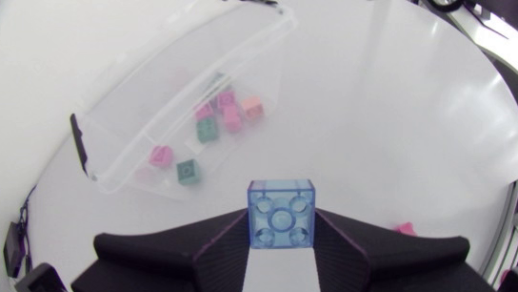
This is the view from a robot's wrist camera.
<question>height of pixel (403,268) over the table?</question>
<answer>0.253 meters</answer>
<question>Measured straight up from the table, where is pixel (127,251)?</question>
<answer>0.258 meters</answer>
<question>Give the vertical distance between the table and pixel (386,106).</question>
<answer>0.000 meters</answer>
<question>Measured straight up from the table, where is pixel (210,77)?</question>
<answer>0.172 meters</answer>
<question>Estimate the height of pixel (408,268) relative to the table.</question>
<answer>0.253 meters</answer>
